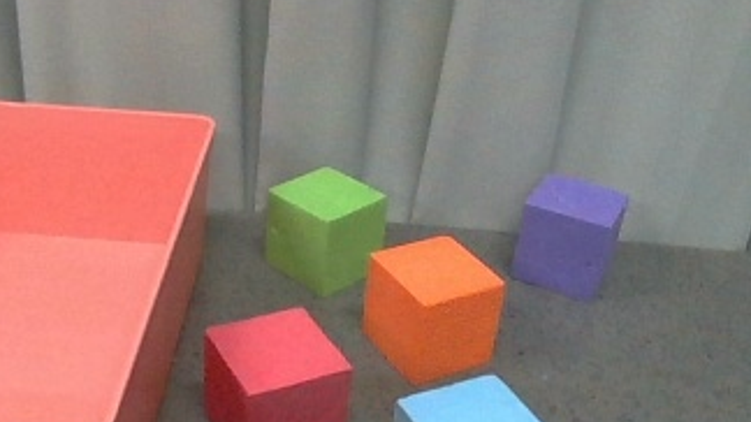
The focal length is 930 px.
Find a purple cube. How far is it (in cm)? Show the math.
Location: (571, 216)
Opposite edges: (553, 289), (582, 181)
Size in pixels = √((582 - 553)² + (289 - 181)²) = 112 px
True size ≈ 8.0 cm
Distance = focal length × true size / size in pixels = 930 × 8.0 / 112 = 66.4 cm
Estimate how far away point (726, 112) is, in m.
0.663
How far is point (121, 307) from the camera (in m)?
0.616
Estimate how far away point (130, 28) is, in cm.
67.0
